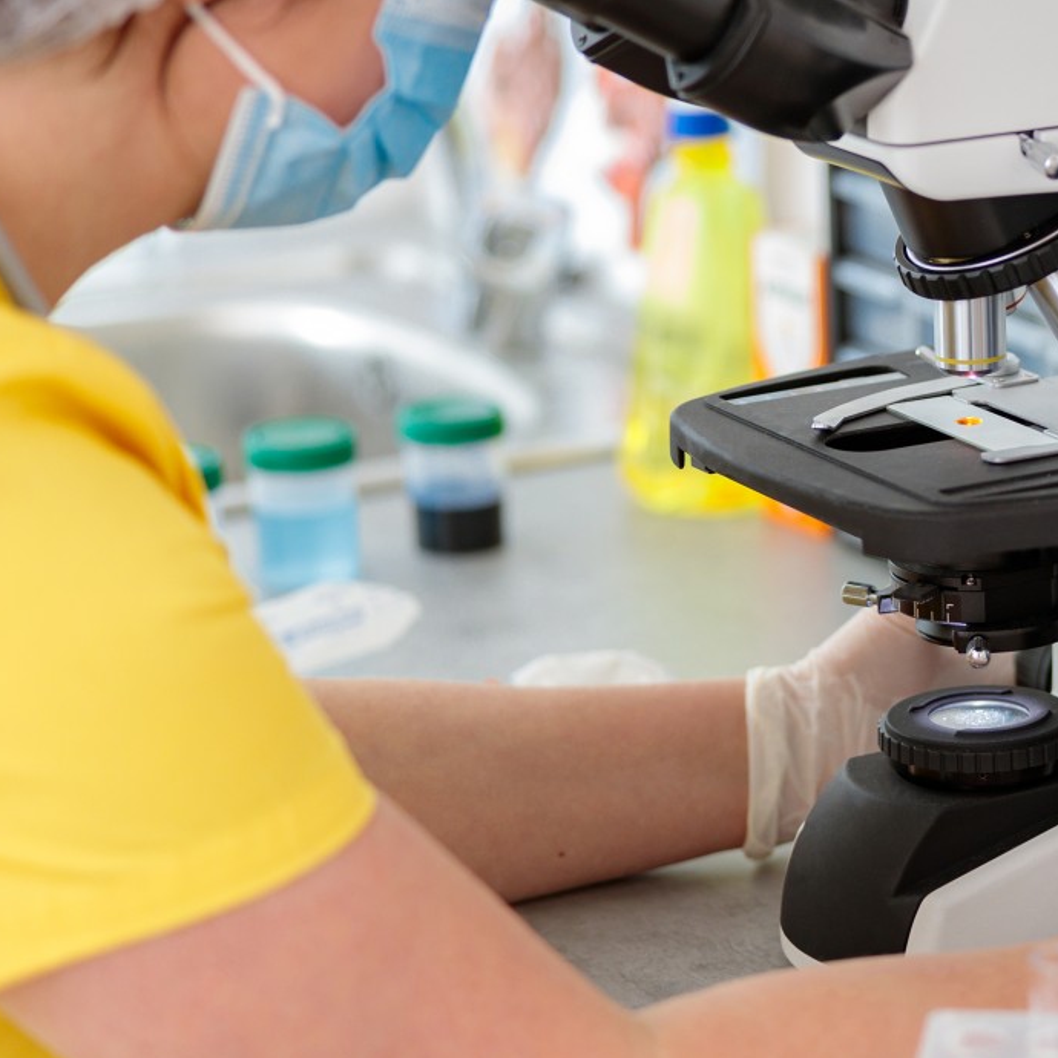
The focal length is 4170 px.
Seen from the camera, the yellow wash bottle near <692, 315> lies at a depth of two hundred sixteen centimetres.
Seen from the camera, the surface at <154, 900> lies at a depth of one hundred thirteen centimetres.
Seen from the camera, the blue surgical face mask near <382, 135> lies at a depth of one hundred thirty-two centimetres.
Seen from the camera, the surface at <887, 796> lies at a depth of one hundred forty-one centimetres.
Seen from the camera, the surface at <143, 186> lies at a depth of one hundred twenty-nine centimetres.
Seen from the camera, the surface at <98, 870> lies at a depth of one hundred thirteen centimetres.
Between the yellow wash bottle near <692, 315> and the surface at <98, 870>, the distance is one hundred five centimetres.
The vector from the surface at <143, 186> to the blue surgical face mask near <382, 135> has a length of eight centimetres.
